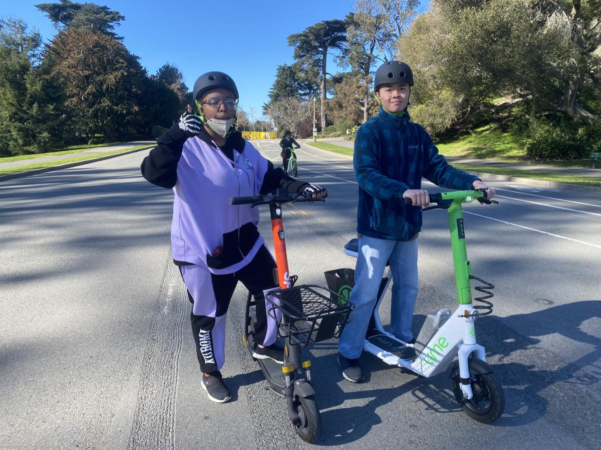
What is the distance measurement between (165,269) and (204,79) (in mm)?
3796

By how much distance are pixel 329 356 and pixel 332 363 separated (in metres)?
0.11

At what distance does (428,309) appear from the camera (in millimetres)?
4402

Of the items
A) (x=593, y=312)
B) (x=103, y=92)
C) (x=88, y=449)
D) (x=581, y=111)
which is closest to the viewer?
(x=88, y=449)

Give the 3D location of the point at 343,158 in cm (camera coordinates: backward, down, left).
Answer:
(-3097, -477, -308)

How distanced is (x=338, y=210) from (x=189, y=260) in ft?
25.0

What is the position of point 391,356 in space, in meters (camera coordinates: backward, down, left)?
(-3.10, 0.95, -0.65)

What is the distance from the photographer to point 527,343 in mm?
3701

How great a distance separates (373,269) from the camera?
10.2ft

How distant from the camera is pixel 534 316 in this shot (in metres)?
4.25

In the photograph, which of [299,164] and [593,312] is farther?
[299,164]

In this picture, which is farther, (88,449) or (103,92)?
(103,92)

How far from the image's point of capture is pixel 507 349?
141 inches

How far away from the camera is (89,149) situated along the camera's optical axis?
39.1m

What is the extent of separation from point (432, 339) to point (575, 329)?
2.06m

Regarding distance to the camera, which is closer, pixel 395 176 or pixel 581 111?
pixel 395 176

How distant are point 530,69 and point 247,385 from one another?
24.1 meters

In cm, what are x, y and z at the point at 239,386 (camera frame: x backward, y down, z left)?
(-312, 117, 44)

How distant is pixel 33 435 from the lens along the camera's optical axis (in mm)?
2588

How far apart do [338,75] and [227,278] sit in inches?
2944

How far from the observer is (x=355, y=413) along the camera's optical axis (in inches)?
110

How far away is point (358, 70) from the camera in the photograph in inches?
2383

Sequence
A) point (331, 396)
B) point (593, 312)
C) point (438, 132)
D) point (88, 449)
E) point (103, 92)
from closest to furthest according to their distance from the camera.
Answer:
point (88, 449), point (331, 396), point (593, 312), point (438, 132), point (103, 92)
